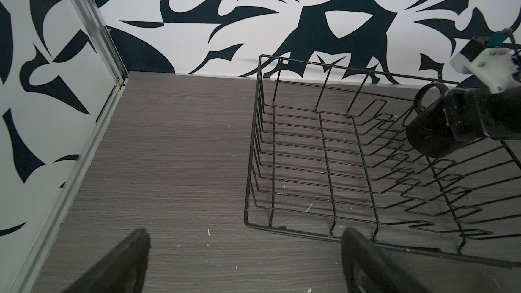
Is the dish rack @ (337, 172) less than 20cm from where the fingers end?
nope
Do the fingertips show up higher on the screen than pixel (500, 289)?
yep
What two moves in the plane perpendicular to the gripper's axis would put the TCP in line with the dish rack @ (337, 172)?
20.0cm right / 17.5cm down
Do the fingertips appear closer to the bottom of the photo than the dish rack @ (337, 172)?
yep
